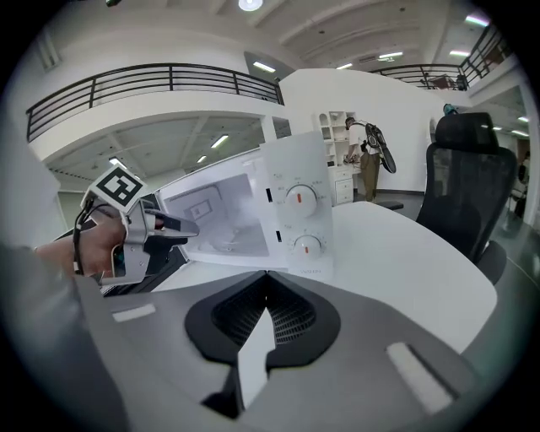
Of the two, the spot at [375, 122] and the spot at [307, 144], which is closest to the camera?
the spot at [307, 144]

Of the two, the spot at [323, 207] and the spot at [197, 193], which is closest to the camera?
the spot at [323, 207]

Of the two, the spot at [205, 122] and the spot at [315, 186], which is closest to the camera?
the spot at [315, 186]

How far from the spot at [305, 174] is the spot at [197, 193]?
approx. 400 millimeters

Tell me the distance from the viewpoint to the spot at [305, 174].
approx. 143 millimeters

